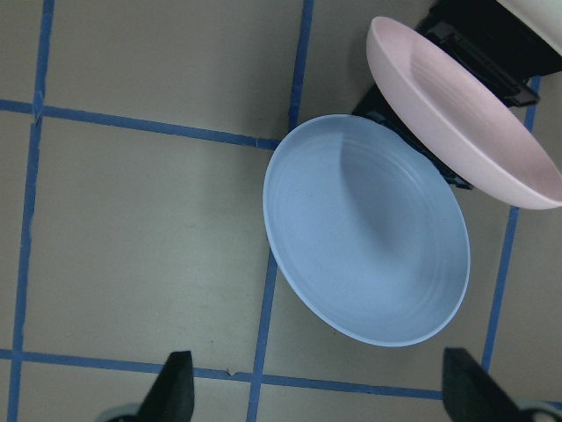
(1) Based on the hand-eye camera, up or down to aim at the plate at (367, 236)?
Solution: up
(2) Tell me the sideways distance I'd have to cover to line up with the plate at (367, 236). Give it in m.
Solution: right: 0.063
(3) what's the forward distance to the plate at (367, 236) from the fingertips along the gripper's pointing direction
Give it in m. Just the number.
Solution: 0.214
